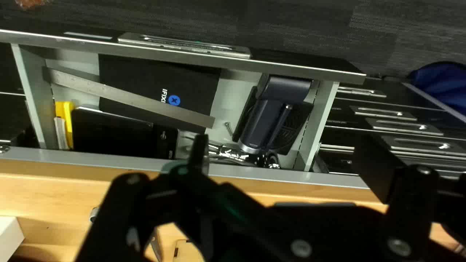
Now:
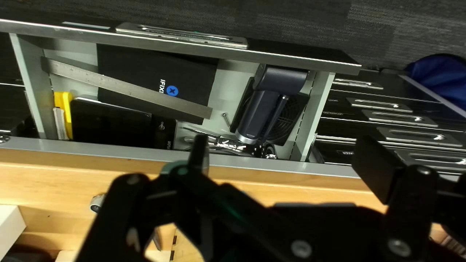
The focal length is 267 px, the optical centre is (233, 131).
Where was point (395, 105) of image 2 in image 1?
[399, 113]
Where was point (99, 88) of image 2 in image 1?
[100, 98]
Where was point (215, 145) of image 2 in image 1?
[217, 154]
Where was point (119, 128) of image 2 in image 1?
[121, 138]
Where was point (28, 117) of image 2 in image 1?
[28, 127]
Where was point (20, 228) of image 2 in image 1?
[18, 239]
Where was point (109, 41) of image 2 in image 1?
[110, 51]
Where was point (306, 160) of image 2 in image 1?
[310, 170]
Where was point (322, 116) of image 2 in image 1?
[326, 125]
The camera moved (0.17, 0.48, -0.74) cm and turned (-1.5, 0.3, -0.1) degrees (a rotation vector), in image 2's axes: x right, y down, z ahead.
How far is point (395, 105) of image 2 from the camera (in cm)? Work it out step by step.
In image 1: (399, 113)
Lens distortion: small
Without the rotation = (399, 113) rotated by (1.5, -0.3, 0.1) degrees = (397, 106)
Shift in x = 397 - 395 = 2 px, too small to triangulate
Depth ≈ 88.5 cm
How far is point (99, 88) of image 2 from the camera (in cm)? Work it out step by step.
In image 1: (100, 98)
Lens distortion: small
Without the rotation = (100, 98) rotated by (1.5, -0.3, 0.1) degrees = (98, 91)
Shift in y = 91 - 88 = 3 px, too small to triangulate
Depth ≈ 54.2 cm
